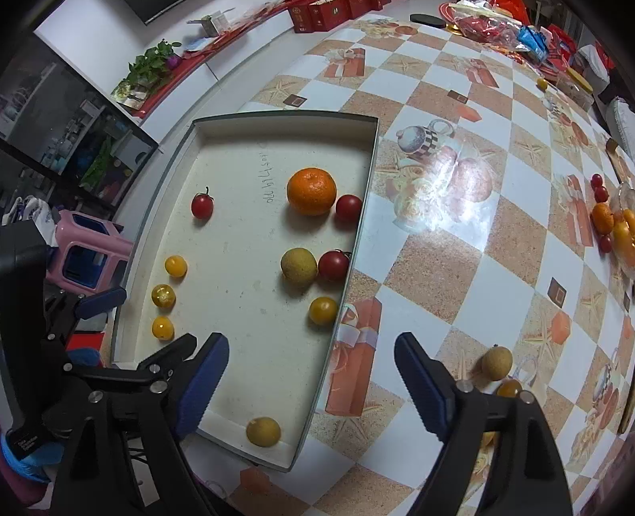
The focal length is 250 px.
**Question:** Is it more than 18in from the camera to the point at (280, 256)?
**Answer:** No.

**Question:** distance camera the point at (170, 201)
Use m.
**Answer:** 0.233m.

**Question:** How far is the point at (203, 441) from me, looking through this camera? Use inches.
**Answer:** 6.5in.

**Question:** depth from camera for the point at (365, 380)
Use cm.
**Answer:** 16.3cm.

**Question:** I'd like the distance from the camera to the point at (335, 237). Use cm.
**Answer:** 19.5cm.

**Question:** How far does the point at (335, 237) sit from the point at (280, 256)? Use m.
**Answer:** 0.047m.

